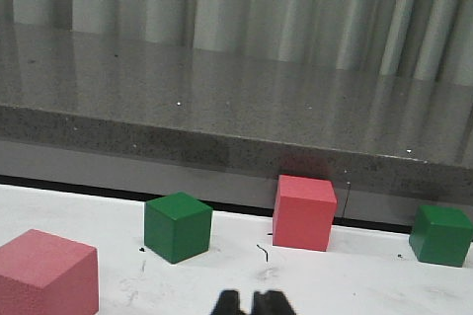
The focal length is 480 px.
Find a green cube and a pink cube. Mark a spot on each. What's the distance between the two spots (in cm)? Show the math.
Green cube: pixel (176, 217), depth: about 44.9 cm
Pink cube: pixel (36, 285), depth: about 31.6 cm
Gap across the image: about 8.1 cm
Depth gap = 44.9 - 31.6 = 13.3 cm
Total distance = sqrt(gap across the image^2 + depth gap^2) = sqrt(8.1^2 + 13.3^2) = 15.6 cm
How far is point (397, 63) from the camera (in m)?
1.14
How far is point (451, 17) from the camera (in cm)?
109.8
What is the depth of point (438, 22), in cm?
108.8
